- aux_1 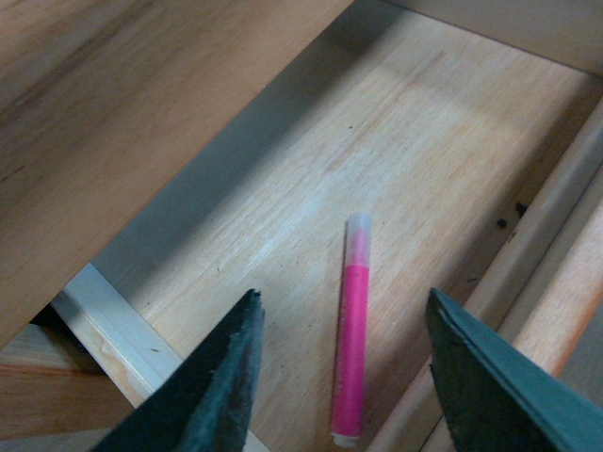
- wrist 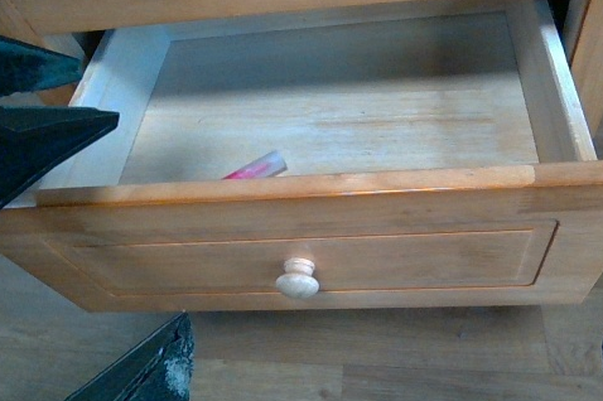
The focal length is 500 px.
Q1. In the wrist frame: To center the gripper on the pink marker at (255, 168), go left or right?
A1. Left

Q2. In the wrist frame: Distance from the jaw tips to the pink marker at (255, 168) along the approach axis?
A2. 28 cm

